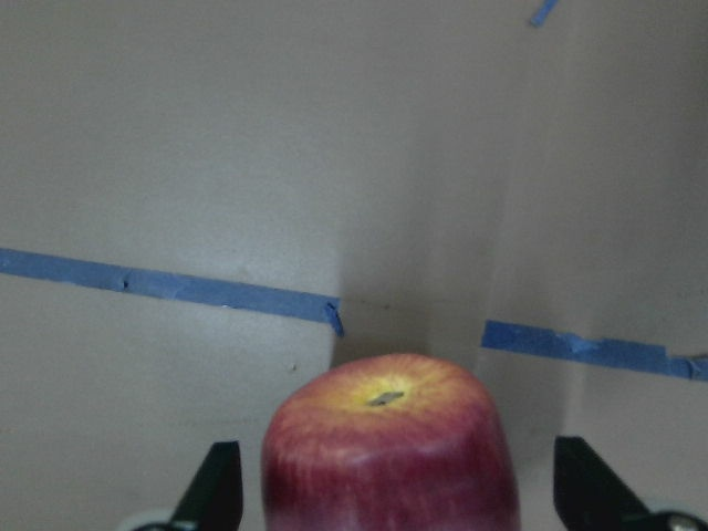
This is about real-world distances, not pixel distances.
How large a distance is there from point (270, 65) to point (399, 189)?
0.193 ft

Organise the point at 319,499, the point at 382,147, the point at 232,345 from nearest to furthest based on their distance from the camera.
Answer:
the point at 319,499
the point at 382,147
the point at 232,345

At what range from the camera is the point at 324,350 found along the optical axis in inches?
7.29

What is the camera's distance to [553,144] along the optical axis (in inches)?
6.36

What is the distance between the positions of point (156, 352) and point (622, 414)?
168 millimetres

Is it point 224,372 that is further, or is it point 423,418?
point 224,372

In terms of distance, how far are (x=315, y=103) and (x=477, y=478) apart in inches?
4.79

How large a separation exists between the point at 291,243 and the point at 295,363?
4.4cm

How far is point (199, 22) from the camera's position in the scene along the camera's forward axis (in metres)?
0.169

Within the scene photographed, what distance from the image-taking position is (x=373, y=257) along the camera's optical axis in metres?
0.176

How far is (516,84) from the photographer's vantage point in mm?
160

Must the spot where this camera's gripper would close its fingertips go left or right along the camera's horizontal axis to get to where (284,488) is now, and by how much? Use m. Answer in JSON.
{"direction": "left", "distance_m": 0.029}

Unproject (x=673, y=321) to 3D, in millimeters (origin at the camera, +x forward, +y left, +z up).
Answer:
(167, -103, -18)

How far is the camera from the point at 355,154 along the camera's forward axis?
0.559 ft

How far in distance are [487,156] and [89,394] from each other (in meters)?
0.174

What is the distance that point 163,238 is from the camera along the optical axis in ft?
0.608

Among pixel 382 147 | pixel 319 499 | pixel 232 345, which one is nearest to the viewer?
pixel 319 499

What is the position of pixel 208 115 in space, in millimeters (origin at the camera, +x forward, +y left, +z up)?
(174, 50, 51)

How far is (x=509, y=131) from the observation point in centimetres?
16.3

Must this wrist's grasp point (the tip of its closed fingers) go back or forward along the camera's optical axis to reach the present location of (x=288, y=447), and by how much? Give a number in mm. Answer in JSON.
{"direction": "back", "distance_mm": 29}

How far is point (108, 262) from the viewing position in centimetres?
19.0

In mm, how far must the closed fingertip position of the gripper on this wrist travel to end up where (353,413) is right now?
34

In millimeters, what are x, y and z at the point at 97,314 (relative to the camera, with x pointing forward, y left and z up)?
(195, 98, -19)

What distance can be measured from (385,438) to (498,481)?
4.0 cm

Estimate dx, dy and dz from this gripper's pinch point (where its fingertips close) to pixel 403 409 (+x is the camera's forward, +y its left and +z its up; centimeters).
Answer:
(-2.6, 0.0, 2.0)

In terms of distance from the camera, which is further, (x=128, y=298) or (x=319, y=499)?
(x=128, y=298)

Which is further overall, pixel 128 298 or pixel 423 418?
pixel 128 298
